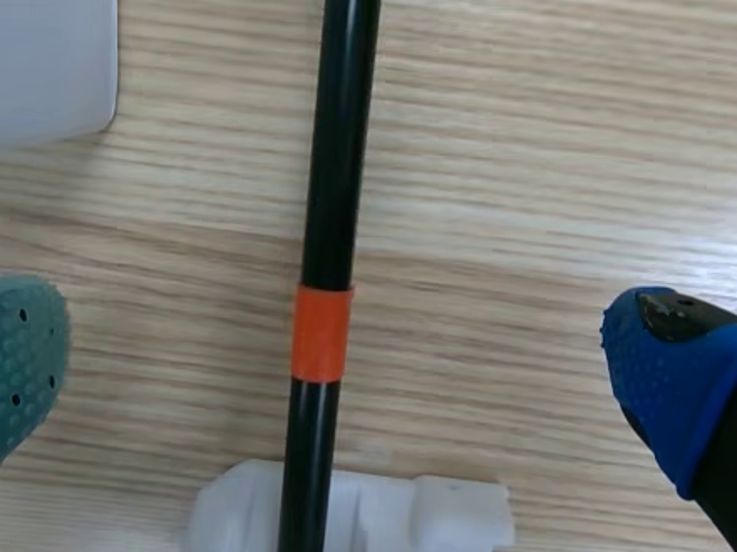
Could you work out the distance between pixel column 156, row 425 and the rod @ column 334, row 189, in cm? They're about 9.2 cm apart.
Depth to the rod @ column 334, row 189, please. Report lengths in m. Somewhere near 0.139 m.
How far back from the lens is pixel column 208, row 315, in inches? It's roughly 6.9 in from the lens.
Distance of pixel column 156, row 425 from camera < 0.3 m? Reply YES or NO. YES.
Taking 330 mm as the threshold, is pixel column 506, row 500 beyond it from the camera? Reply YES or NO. NO.
